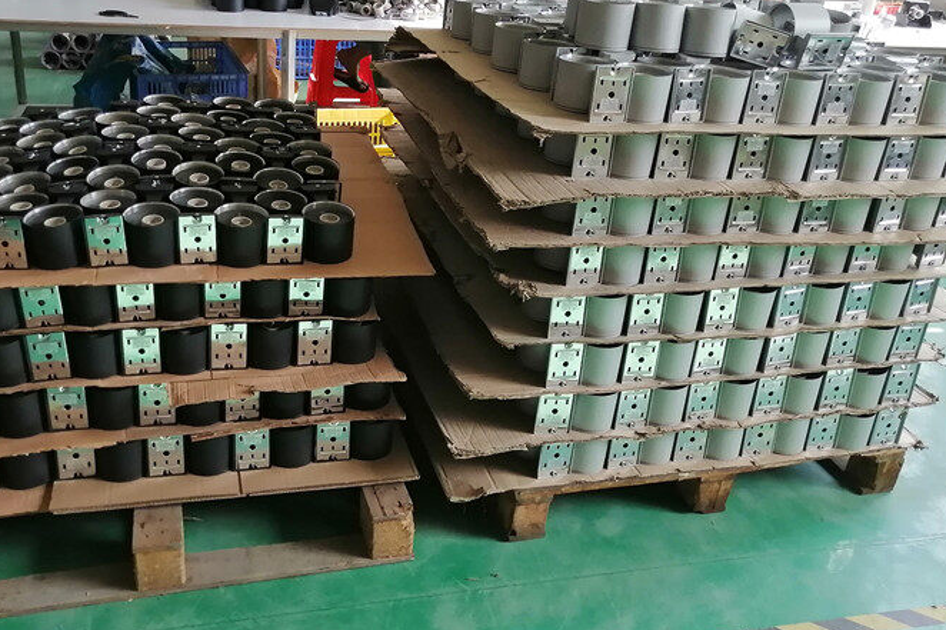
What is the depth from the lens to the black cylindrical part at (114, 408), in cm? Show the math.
Edges: (87, 404), (135, 404)
Physical span across the view ≈ 10.9 cm
Span in pixels = 135 - 87 = 48 px
Focal length ≈ 860 px
Distance from the camera = focal length · physical span / span in pixels = 860 · 10.9 / 48 = 195.3 cm
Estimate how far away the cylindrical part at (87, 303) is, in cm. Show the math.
Edges: (62, 306), (113, 306)
Physical span across the view ≈ 11.2 cm
Span in pixels = 113 - 62 = 51 px
Distance from the camera = focal length · physical span / span in pixels = 860 · 11.2 / 51 = 188.9 cm
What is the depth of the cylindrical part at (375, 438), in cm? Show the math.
Edges: (350, 440), (393, 440)
Physical span across the view ≈ 10.7 cm
Span in pixels = 393 - 350 = 43 px
Distance from the camera = focal length · physical span / span in pixels = 860 · 10.7 / 43 = 214.0 cm
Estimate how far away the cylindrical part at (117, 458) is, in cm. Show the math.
Edges: (95, 460), (145, 460)
Physical span across the view ≈ 11.6 cm
Span in pixels = 145 - 95 = 50 px
Distance from the camera = focal length · physical span / span in pixels = 860 · 11.6 / 50 = 199.5 cm
